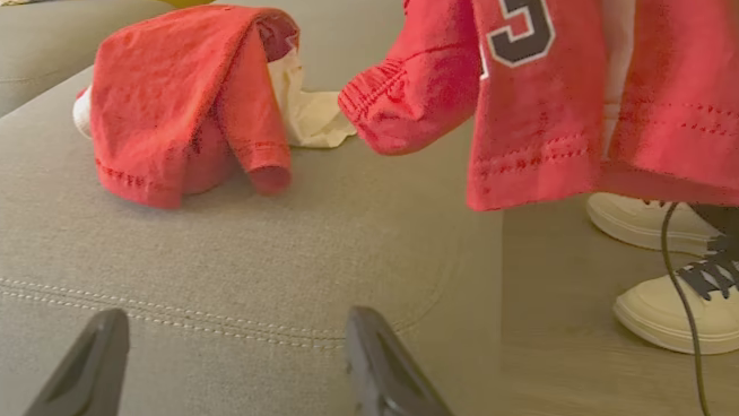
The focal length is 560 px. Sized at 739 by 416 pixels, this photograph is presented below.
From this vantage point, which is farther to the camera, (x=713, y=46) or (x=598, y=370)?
(x=598, y=370)

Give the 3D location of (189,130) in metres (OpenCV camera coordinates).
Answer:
(-0.116, -0.051, 0.350)

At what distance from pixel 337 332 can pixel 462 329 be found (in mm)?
86

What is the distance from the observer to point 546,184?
182mm

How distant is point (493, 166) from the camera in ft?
0.605

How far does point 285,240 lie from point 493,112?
203 mm

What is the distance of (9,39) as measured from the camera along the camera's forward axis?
2.734 feet

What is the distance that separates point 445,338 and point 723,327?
606 mm

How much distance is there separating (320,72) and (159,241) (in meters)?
0.296

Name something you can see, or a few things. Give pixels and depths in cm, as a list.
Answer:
- grey seat [211, 287]: 32.8 cm

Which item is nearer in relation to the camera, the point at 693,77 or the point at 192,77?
the point at 693,77

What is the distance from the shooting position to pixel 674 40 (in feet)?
0.558

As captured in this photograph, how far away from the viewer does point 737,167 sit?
6.47 inches

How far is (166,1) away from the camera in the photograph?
1.181 m

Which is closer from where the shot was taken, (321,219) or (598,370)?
(321,219)

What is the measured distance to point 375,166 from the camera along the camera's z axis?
426 millimetres

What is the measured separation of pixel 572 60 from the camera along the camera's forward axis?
0.559 ft

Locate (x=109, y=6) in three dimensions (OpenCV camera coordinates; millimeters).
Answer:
(-494, -390, 1019)
